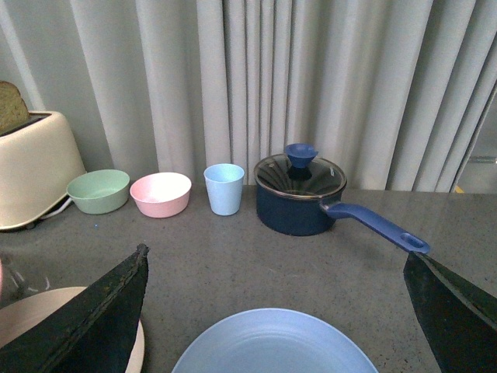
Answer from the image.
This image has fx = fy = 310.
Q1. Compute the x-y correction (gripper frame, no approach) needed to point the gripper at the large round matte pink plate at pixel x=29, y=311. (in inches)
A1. Shift 11.1 inches left and 9.9 inches down.

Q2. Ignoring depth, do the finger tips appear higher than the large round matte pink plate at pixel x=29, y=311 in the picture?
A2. Yes.

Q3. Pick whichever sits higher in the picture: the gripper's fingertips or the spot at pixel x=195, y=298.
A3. In the picture, the gripper's fingertips appear higher than the spot at pixel x=195, y=298.

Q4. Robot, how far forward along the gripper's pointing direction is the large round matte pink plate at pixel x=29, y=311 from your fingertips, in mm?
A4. Around 178 millimeters forward.

